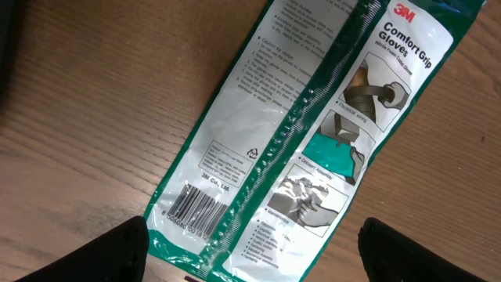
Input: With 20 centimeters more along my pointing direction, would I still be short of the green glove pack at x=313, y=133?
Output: no
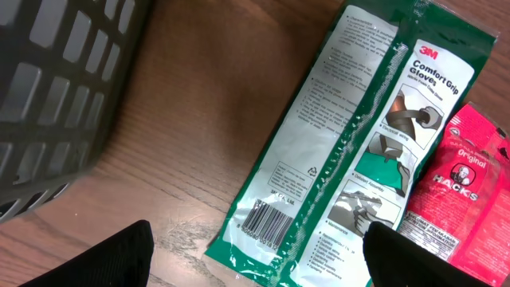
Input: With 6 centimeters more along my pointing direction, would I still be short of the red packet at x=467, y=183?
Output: yes
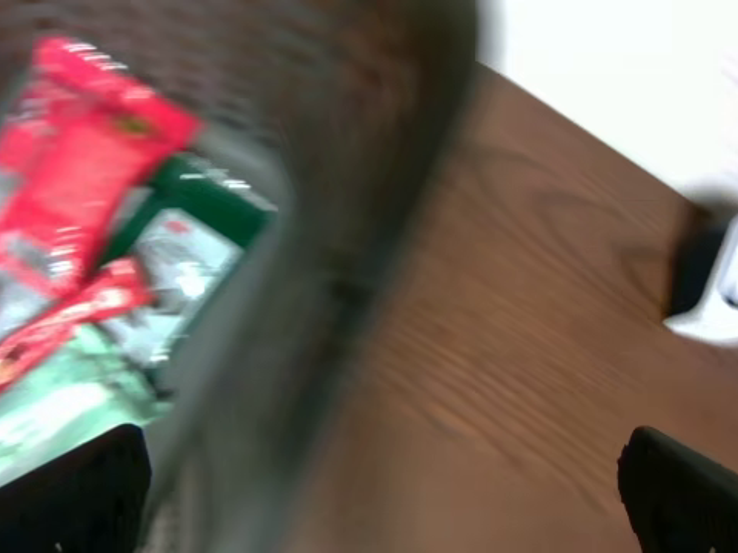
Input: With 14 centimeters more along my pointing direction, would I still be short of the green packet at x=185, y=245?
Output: yes
